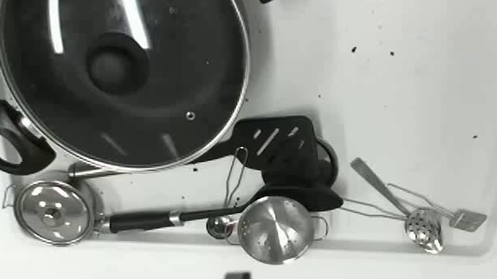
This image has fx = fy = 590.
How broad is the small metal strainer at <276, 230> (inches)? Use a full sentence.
The breadth of the small metal strainer at <276, 230> is about 3.8 inches.
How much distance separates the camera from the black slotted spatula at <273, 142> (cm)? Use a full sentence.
In this image, the depth of the black slotted spatula at <273, 142> is roughly 69.9 centimeters.
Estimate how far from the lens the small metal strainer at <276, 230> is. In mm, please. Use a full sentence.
Relative to the camera, the small metal strainer at <276, 230> sits at a depth of 730 millimeters.
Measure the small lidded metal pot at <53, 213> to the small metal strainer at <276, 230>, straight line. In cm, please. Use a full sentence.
The Euclidean distance from the small lidded metal pot at <53, 213> to the small metal strainer at <276, 230> measures 28.3 centimeters.
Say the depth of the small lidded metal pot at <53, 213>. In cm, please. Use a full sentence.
The range from the camera to the small lidded metal pot at <53, 213> is 74.8 centimeters.
